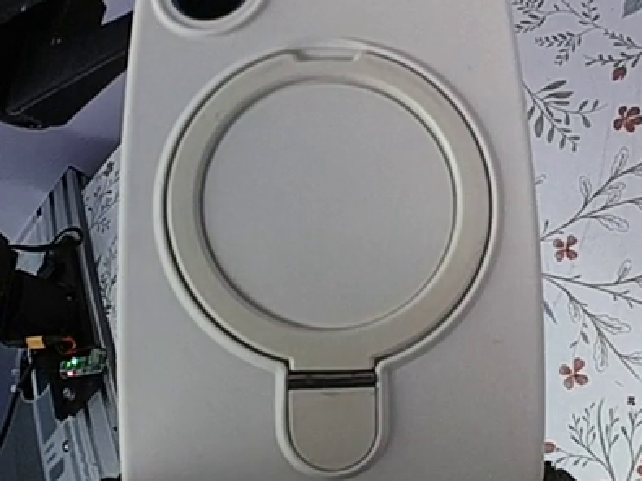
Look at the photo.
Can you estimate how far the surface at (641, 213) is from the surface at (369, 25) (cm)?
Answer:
about 20.5 centimetres
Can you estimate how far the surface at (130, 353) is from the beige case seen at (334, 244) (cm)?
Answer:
about 3.9 centimetres
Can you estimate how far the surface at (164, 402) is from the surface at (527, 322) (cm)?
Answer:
about 6.2 centimetres
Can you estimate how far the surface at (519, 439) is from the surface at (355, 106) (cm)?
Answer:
about 6.4 centimetres
